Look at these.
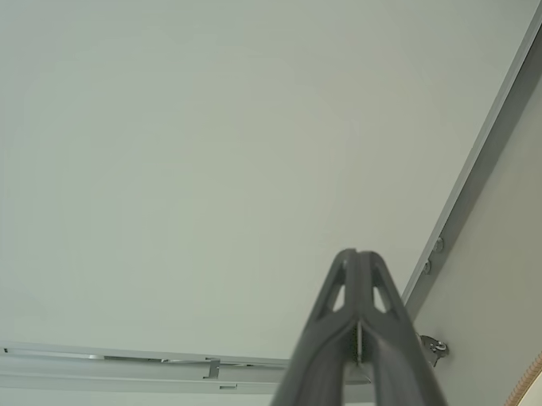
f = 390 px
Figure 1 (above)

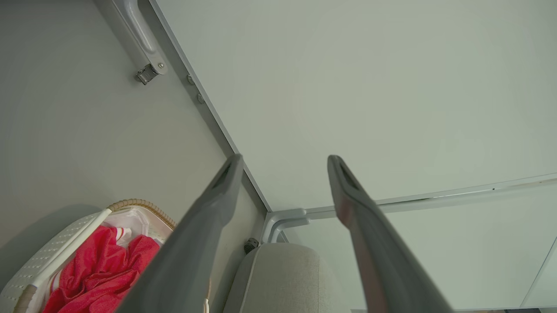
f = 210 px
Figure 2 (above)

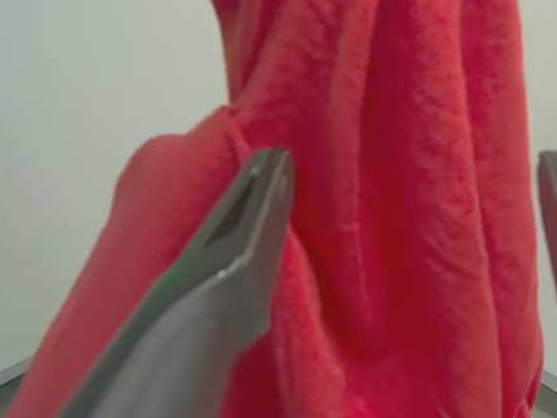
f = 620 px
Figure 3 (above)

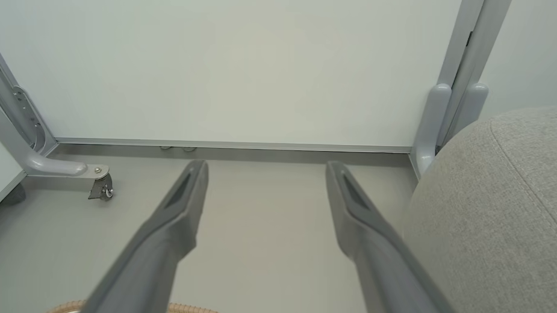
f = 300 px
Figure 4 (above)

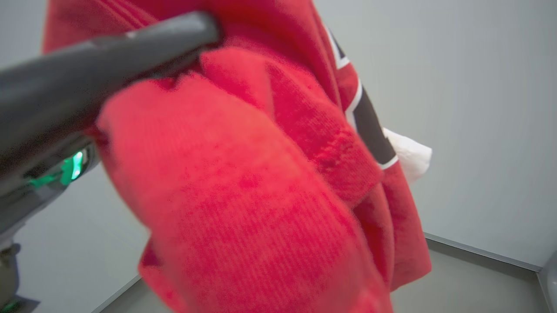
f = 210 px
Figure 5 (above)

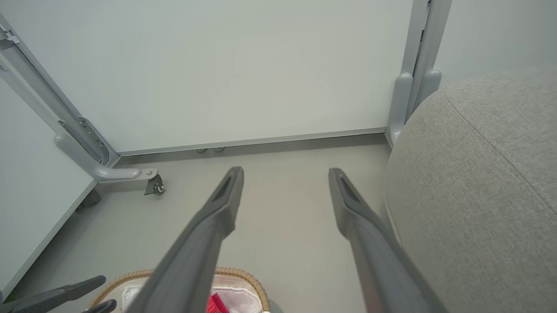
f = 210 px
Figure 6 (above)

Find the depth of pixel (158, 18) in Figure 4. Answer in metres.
0.540

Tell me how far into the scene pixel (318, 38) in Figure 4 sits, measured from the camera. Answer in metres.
0.547

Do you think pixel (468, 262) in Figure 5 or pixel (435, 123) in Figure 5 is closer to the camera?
pixel (435, 123) in Figure 5

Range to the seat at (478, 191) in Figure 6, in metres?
0.190

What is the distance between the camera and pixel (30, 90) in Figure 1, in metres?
0.654

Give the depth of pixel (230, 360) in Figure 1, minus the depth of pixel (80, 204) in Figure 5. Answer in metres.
0.522

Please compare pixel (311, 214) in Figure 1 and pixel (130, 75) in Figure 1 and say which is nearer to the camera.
pixel (130, 75) in Figure 1

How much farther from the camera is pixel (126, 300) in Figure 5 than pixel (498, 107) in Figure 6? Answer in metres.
0.377

